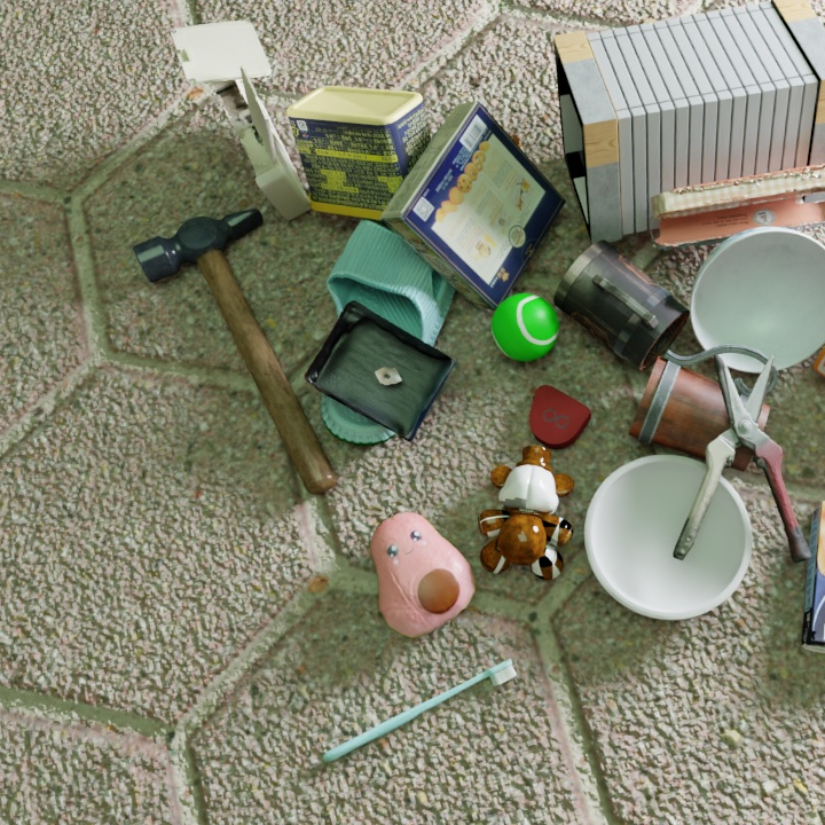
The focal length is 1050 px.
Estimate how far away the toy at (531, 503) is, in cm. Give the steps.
Edge pixels: (537, 444), (538, 577)
Actual size ≈ 12.2 cm
Size in pixels = √((538 − 537)² + (577 − 444)²) = 133 px
Distance from the camera = focal length × actual size ÷ size in pixels = 1050 × 12.2 ÷ 133 = 96.3 cm
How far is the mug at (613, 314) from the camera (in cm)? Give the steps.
Edge pixels: (571, 264), (670, 344)
Actual size ≈ 12.1 cm
Size in pixels = √((670 − 571)² + (344 − 264)²) = 127 px
Distance from the camera = focal length × actual size ÷ size in pixels = 1050 × 12.1 ÷ 127 = 100.0 cm
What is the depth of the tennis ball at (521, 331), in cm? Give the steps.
Edge pixels: (525, 292), (525, 362)
Actual size ≈ 6.7 cm
Size in pixels = 362 − 292 = 70 px
Distance from the camera = focal length × actual size ÷ size in pixels = 1050 × 6.7 ÷ 70 = 100.5 cm
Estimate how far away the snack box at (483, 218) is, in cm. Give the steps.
Edge pixels: (420, 156), (530, 260)
Actual size ≈ 14.6 cm
Size in pixels = √((530 − 420)² + (260 − 156)²) = 151 px
Distance from the camera = focal length × actual size ÷ size in pixels = 1050 × 14.6 ÷ 151 = 101.5 cm
